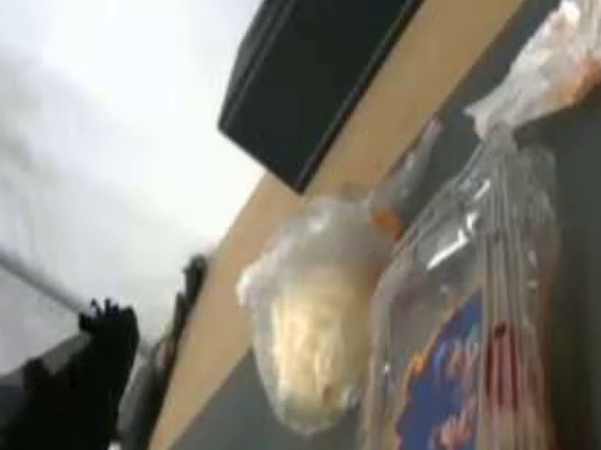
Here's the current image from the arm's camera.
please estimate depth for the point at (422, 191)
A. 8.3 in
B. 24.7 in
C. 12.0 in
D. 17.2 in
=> D. 17.2 in
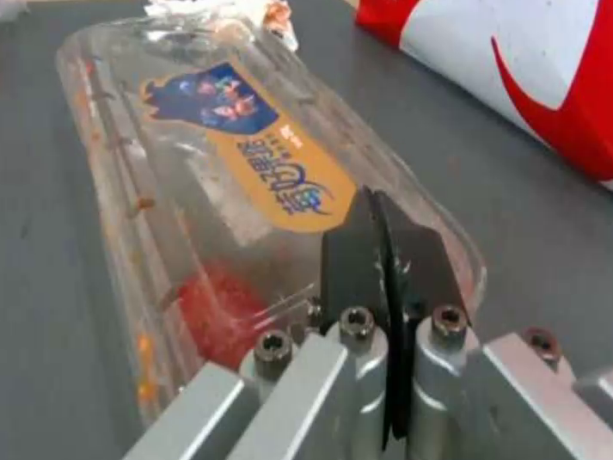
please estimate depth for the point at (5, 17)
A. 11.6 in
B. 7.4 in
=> A. 11.6 in
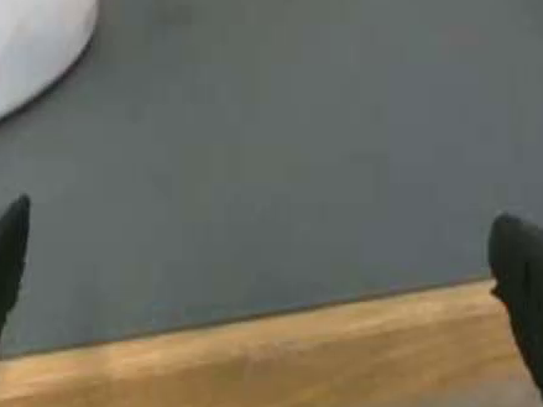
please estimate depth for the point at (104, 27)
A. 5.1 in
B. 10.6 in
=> B. 10.6 in
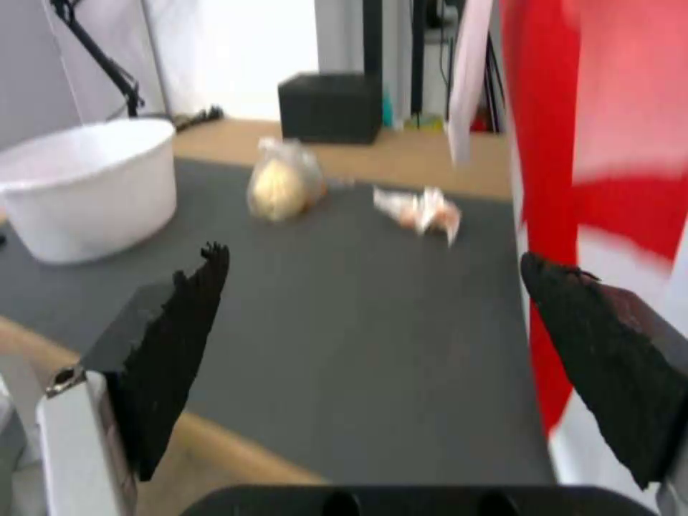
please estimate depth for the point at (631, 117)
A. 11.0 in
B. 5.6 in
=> B. 5.6 in
